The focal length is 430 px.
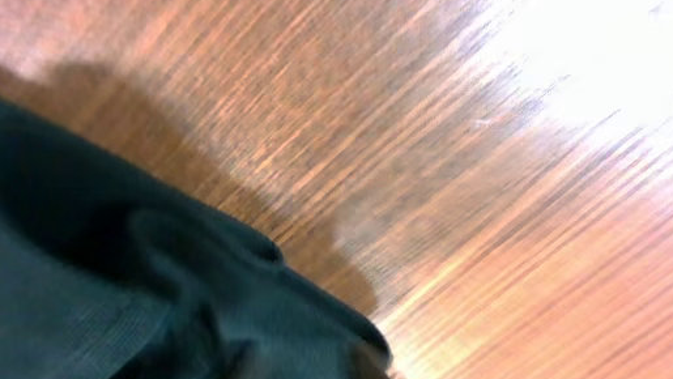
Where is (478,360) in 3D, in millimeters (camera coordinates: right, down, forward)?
(46, 55, 138)

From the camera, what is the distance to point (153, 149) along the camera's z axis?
3.48 inches

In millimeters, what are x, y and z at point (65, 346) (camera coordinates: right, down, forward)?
(-62, 36, 92)

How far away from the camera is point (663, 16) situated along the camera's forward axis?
0.10 m

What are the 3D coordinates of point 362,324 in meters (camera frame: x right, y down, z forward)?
(0.007, 0.038, 0.118)

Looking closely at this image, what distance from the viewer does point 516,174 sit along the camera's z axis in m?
0.11

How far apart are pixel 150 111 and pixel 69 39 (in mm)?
19

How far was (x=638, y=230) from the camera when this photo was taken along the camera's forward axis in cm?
12.7

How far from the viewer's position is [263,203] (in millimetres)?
99

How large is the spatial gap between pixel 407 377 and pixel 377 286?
0.131ft

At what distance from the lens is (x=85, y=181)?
8.3cm

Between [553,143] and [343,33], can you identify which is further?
[553,143]

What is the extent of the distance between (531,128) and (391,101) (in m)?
0.04

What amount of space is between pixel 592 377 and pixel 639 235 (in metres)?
0.06

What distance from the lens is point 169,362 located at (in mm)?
102

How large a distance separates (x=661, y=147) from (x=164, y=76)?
124 millimetres

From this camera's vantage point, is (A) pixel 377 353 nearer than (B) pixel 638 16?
No

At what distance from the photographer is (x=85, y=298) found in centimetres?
8.9

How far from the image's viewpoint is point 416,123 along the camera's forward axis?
0.323 feet

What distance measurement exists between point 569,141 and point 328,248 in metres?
0.07

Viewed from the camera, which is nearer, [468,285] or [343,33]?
[343,33]
